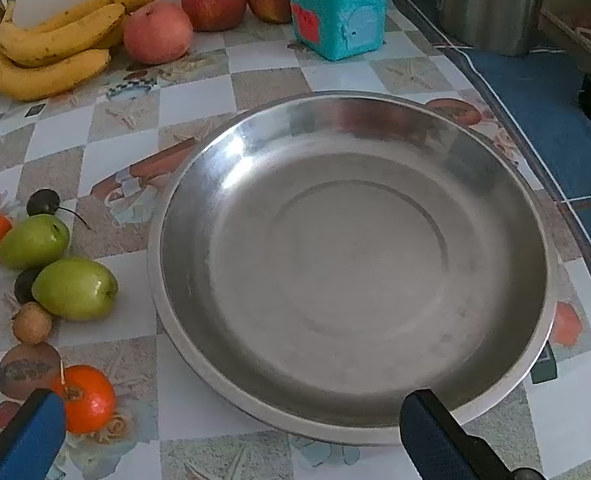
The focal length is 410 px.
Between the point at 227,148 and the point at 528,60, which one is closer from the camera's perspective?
the point at 227,148

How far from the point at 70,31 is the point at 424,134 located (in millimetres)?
358

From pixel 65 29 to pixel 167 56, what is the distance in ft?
0.391

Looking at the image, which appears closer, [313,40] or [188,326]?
[188,326]

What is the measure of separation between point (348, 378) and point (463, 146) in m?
0.174

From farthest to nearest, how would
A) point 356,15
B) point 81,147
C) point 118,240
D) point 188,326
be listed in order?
point 356,15, point 81,147, point 118,240, point 188,326

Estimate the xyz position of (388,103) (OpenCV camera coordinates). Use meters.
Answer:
(0.070, -0.098, 0.284)

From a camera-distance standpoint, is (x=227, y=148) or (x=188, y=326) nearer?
(x=188, y=326)

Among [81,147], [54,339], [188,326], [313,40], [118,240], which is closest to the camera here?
[188,326]

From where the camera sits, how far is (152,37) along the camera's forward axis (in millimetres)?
356

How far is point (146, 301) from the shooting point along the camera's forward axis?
9.17 inches

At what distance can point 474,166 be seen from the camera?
0.861ft

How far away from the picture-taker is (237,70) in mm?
367

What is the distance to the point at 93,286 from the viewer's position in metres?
0.209

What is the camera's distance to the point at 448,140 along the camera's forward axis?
272 millimetres

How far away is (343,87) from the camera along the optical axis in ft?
1.142

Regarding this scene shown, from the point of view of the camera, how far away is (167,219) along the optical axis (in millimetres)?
229

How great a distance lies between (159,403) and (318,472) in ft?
0.296

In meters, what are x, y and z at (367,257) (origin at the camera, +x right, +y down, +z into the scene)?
(0.044, 0.010, 0.247)

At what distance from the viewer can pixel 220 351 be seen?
198 millimetres

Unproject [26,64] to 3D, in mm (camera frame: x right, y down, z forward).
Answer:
(-286, -206, 357)

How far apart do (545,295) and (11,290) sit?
33.7 centimetres

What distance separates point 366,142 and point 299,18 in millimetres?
168
